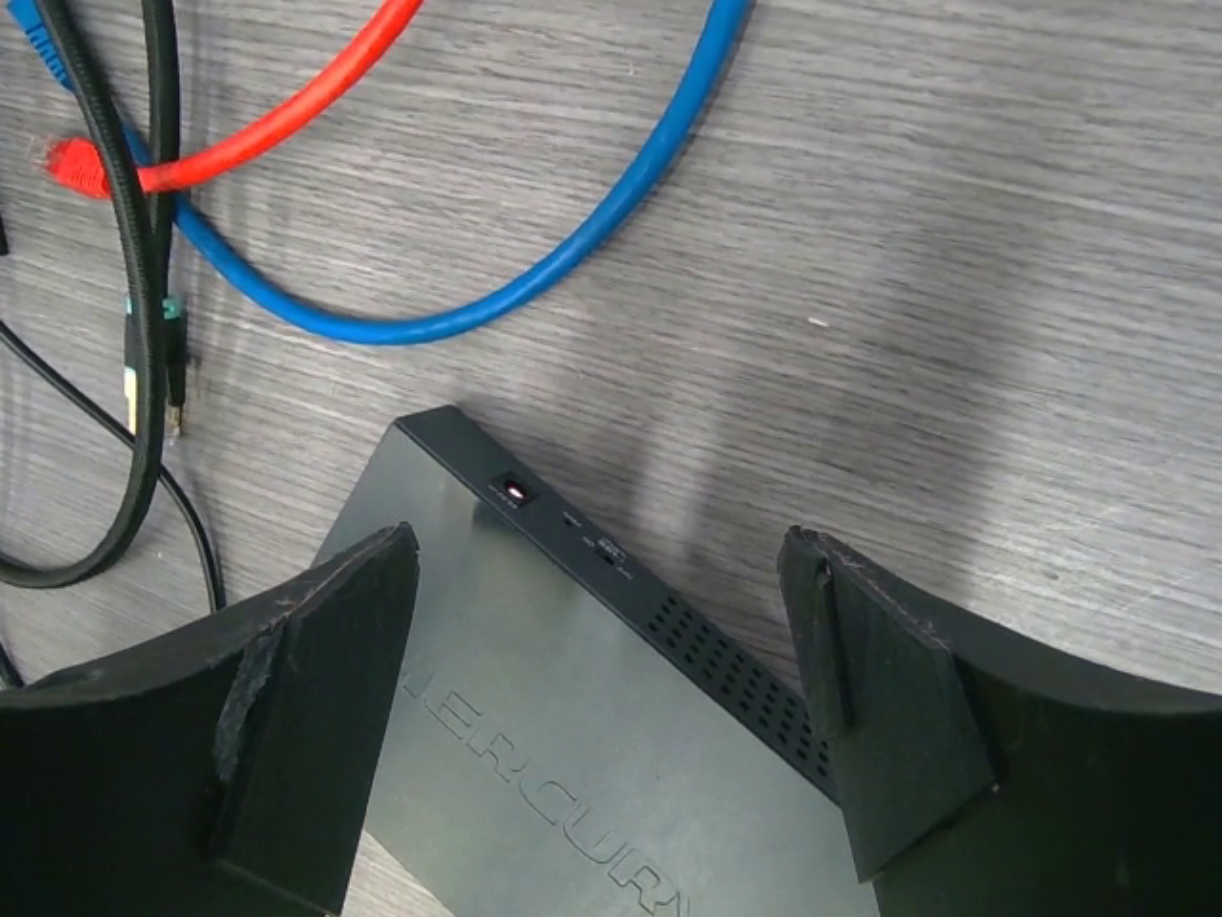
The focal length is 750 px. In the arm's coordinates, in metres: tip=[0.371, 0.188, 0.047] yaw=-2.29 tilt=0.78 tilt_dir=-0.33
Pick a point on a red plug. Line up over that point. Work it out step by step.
Red plug: at (73, 163)
Going straight down, the gripper lands at: (644, 516)
Gap right in the picture: about -0.156 m
Gap up in the picture: about 0.085 m
Picture right, in the arm's axes = (cos(yaw), sin(yaw)) = (cos(-2.29), sin(-2.29)) = (-0.659, -0.752)
Picture up, in the arm's axes = (-sin(yaw), cos(yaw)) = (0.752, -0.659)
Move = gap right * picture right + gap up * picture up = -0.156 * (-0.659, -0.752) + 0.085 * (0.752, -0.659) = (0.167, 0.061) m
Goal = tip + move = (0.371, 0.188) + (0.167, 0.061) = (0.538, 0.249) m
Length of the move = sqrt(0.167^2 + 0.061^2) = 0.178 m
Already lined up (within 0.02 m)? 0.178 >= 0.02, so no
